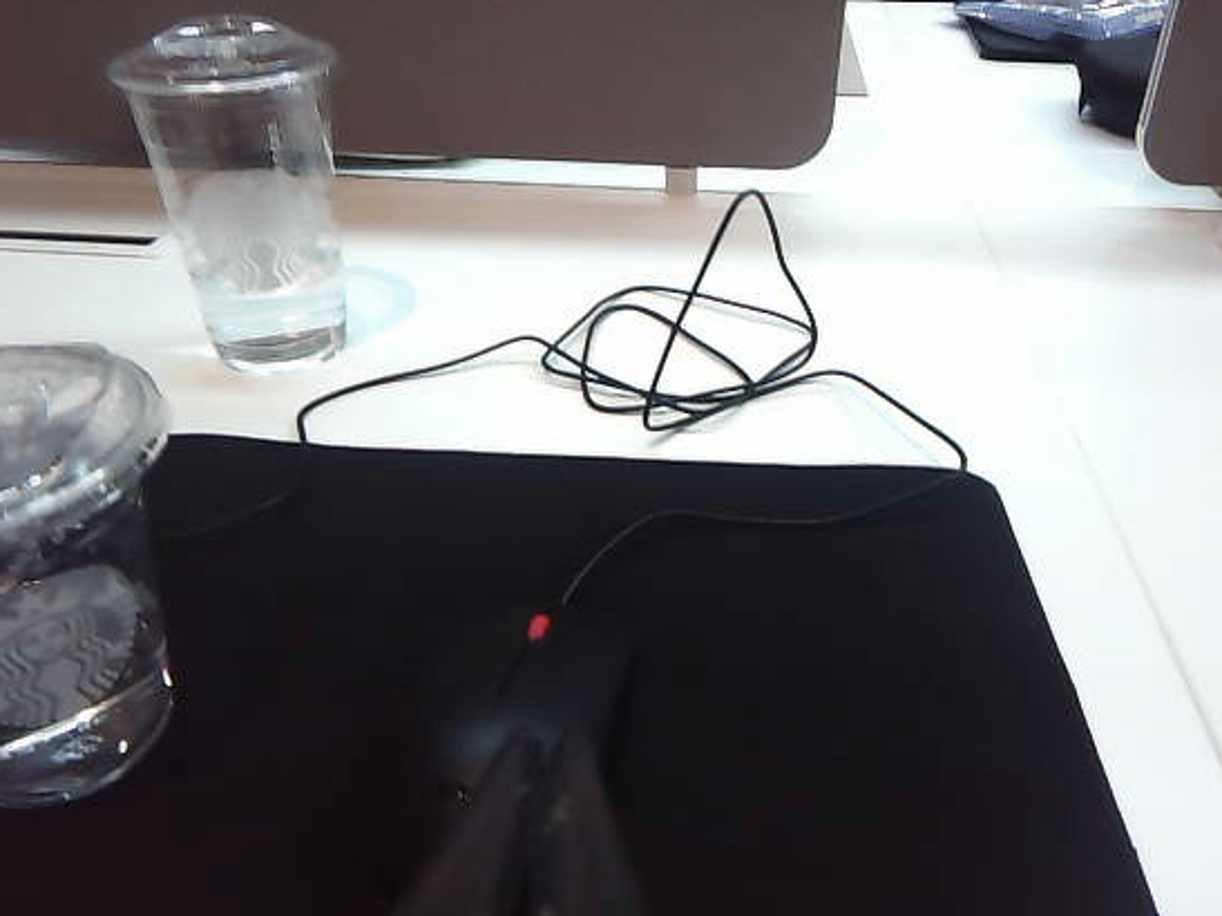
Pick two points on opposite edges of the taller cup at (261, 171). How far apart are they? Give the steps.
Physical size ≈ 16.6 cm
Edge pixels: (202, 19), (332, 352)
Apparent size = √((332 − 202)² + (352 − 19)²) = 357 px
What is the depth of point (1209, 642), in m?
0.349
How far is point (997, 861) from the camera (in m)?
0.272
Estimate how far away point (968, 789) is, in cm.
29.2
